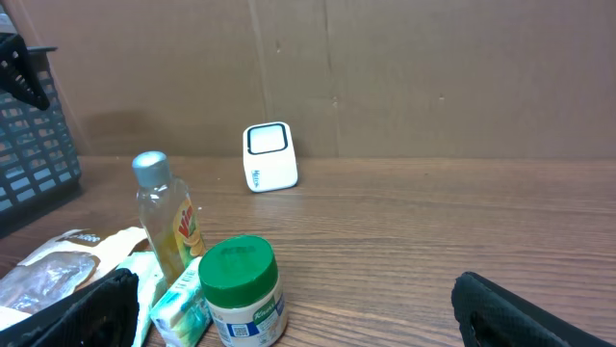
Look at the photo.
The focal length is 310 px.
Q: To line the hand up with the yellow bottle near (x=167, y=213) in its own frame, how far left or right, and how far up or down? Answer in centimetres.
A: In the gripper's own frame, pointing the fingers straight at the yellow bottle near (x=167, y=213) calls for a shift of 13.6 centimetres left and 9.3 centimetres down.
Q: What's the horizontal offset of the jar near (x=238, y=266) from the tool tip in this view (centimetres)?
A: To line the gripper up with the jar near (x=238, y=266), it needs to move 5.7 centimetres left.
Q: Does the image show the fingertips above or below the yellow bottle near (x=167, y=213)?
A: In the image, the fingertips are below the yellow bottle near (x=167, y=213).
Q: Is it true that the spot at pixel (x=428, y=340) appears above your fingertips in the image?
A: No.
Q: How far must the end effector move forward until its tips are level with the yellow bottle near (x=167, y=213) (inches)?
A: Measured along the approach axis, the fingertips are short of the yellow bottle near (x=167, y=213) by 7.4 inches.
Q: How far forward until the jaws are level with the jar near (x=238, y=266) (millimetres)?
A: Along the gripper's pointing direction, the jar near (x=238, y=266) lies ahead of the fingertips by 135 millimetres.
